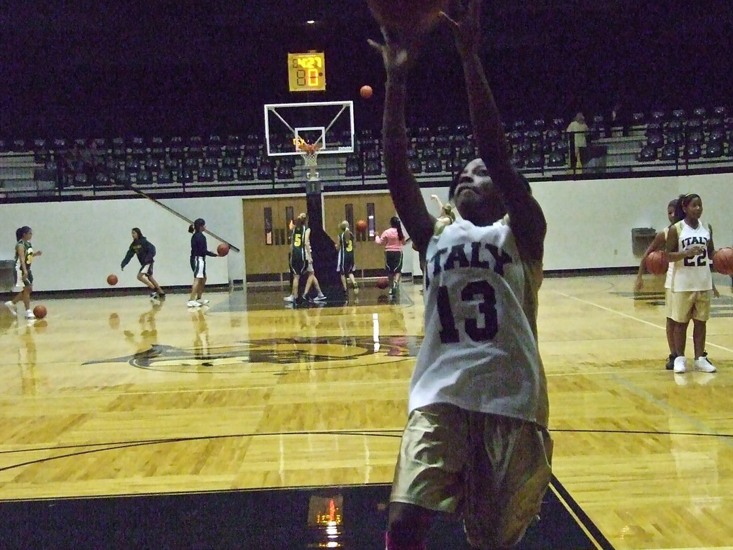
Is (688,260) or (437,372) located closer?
(437,372)

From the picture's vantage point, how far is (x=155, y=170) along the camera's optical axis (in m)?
21.5

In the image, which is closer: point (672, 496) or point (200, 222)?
point (672, 496)

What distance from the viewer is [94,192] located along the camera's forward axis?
65.1 ft

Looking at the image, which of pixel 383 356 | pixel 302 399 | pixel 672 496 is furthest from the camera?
pixel 383 356

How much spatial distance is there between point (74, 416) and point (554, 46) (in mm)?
18577

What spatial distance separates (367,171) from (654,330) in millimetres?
12827

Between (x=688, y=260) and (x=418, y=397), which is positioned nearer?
(x=418, y=397)

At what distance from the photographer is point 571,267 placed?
787 inches

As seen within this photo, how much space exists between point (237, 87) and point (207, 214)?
15.0ft

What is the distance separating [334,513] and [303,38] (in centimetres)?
1948

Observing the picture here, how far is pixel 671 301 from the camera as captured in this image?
6954 millimetres

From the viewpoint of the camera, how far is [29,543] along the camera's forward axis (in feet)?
11.5

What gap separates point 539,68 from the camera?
21.9 m

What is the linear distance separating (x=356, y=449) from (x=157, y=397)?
242 centimetres

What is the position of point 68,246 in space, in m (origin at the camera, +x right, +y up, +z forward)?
(-7.34, 0.71, 19.38)

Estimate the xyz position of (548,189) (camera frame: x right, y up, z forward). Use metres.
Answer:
(4.52, 2.12, 19.68)

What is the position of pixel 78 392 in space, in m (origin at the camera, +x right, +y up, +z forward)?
(-2.56, -1.04, 6.98)

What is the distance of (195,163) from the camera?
21.6 meters

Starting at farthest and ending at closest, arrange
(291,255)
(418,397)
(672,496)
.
(291,255) → (672,496) → (418,397)

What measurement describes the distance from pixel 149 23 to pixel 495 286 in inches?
681

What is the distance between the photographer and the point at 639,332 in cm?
941

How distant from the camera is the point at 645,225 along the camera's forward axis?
19.4 metres
